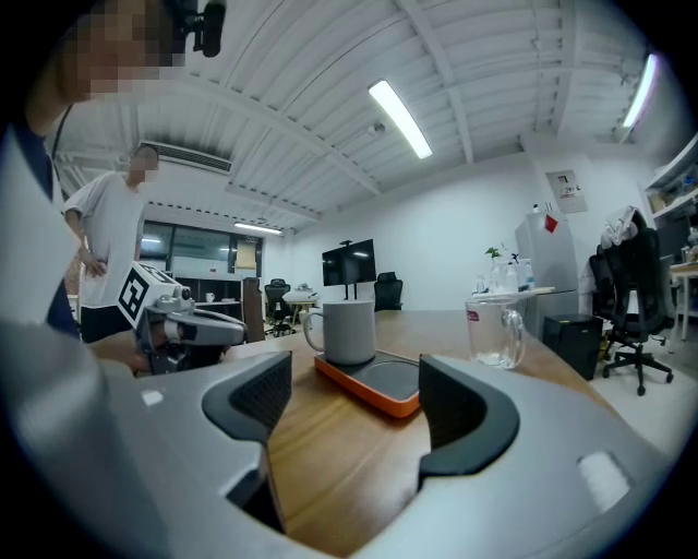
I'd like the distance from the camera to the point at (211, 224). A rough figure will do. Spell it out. three hundred fifty-seven centimetres
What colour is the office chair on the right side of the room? Black
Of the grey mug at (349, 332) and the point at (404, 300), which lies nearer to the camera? the grey mug at (349, 332)
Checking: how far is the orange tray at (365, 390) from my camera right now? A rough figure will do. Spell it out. sixteen centimetres
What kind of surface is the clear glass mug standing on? A brown wooden table
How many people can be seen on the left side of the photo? Two
